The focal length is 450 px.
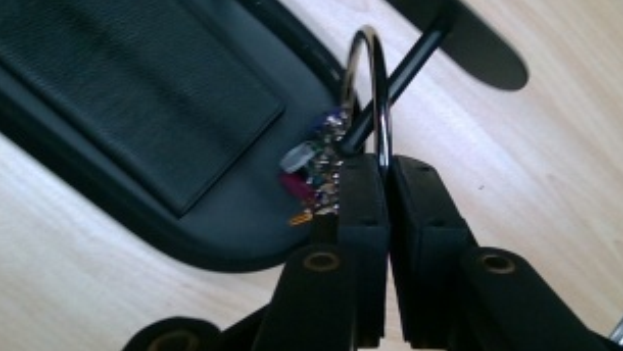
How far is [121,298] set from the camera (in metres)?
0.290

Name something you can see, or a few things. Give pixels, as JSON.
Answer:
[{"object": "thin silver metal key ring", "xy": [370, 86]}]

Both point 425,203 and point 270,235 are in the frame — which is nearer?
point 425,203

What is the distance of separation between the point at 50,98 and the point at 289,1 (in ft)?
0.504

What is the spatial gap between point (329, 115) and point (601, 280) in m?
0.242

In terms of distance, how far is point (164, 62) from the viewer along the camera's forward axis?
281 millimetres

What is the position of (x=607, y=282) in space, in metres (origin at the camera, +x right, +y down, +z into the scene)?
(0.226, 0.082, 0.320)

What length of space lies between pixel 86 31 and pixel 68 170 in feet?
0.275

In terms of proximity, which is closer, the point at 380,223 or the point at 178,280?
the point at 380,223

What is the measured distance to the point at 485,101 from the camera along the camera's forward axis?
303 millimetres

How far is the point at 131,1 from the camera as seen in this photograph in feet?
0.907

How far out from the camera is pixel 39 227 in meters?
0.283

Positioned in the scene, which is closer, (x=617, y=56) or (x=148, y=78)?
(x=148, y=78)

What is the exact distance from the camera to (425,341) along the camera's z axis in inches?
3.22

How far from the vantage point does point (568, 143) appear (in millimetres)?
310

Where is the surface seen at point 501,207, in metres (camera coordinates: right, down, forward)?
(0.137, 0.023, 0.309)

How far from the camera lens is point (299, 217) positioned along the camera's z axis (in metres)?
0.288

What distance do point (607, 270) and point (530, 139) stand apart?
0.120 m
